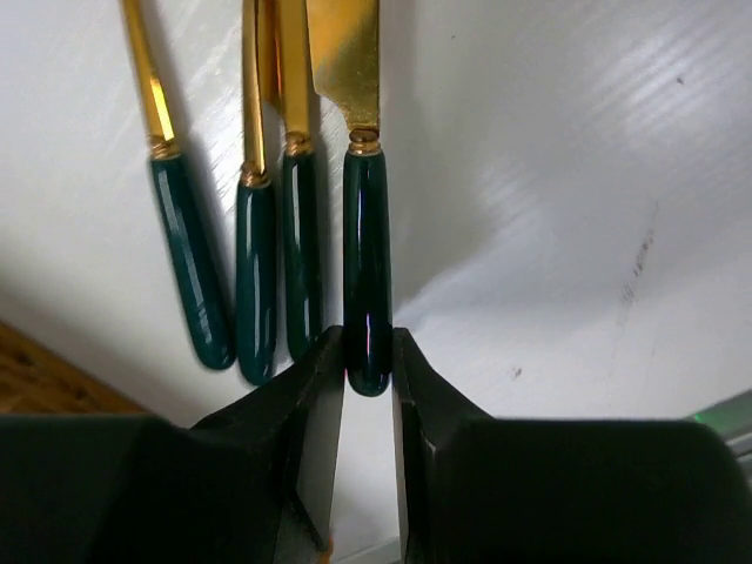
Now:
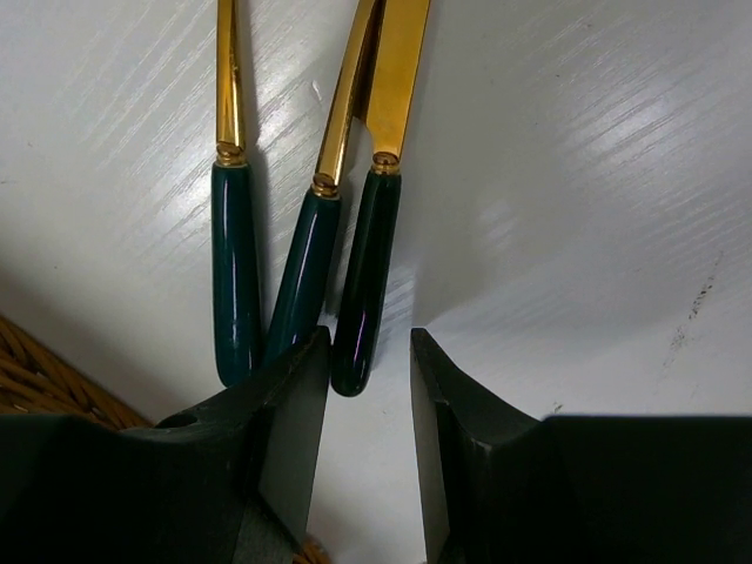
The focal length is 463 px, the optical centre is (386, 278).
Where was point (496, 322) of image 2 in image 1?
[442, 290]
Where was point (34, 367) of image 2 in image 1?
[24, 357]
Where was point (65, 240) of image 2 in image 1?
[33, 239]
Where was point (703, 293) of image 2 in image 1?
[645, 247]
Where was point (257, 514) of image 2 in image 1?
on the gripper
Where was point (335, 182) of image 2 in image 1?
[261, 170]
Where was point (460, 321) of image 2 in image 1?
[407, 291]
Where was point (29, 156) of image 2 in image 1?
out of view
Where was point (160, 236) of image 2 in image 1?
[116, 230]
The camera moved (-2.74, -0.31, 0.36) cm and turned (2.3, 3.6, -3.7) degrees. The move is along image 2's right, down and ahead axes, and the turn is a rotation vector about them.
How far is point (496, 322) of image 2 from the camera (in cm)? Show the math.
Same point in image 1: (442, 290)
Lens distortion: small
Corrected for the turn = (442, 290) rotated by (-2.3, -3.6, 3.7) degrees = (411, 311)
Disparity in x = 411 − 496 = -85 px
Pixels from centre = 411 − 386 = 25 px
Depth = (focal length × move right − pixels from centre × move ahead) / disparity = (463 × (-2.74) − 25 × 0.36) / (-85) = (-1268.62 − 9) / (-85) = -1277.62 / (-85) = 15.0 cm
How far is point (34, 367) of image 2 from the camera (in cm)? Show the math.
Same point in image 1: (24, 357)
Lens distortion: small
Corrected for the turn = (24, 357) rotated by (-2.3, -3.6, 3.7) degrees = (-33, 355)
Disparity in x = -33 − 34 = -67 px
Pixels from centre = -33 − 386 = -419 px
Depth = (focal length × move right − pixels from centre × move ahead) / disparity = (463 × (-2.74) − (-419) × 0.36) / (-67) = (-1268.62 − (-150.84)) / (-67) = -1117.78 / (-67) = 16.7 cm
